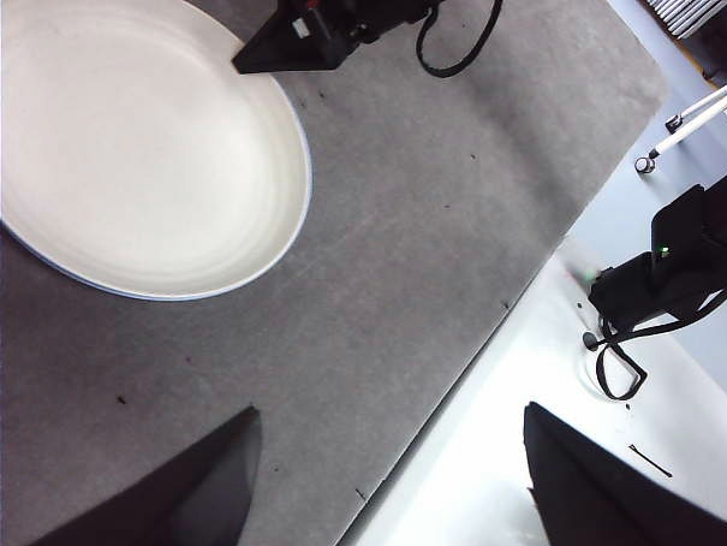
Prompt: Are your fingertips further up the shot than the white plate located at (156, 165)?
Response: no

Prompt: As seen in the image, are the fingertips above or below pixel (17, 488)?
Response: above

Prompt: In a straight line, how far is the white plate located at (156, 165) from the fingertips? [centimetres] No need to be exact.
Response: 31

